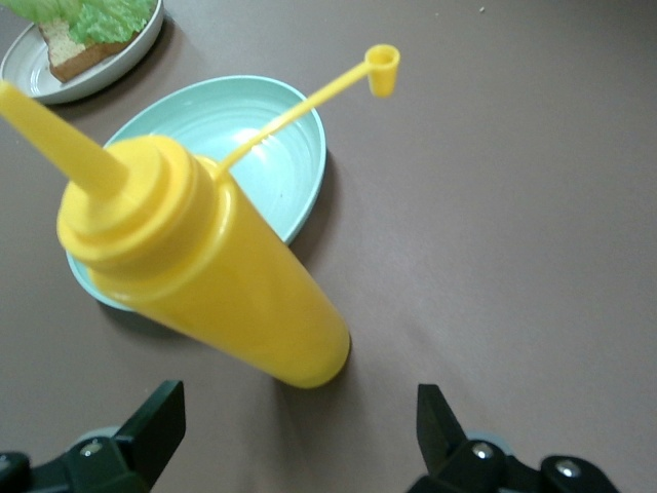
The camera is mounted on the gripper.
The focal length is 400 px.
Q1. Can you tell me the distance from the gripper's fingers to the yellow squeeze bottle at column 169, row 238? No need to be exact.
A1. 10 centimeters away.

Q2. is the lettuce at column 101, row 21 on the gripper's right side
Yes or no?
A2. No.

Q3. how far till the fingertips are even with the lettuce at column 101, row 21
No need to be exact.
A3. Estimated 28 centimeters.

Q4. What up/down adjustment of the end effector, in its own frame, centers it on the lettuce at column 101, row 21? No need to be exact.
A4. You'd move 26 centimeters up.

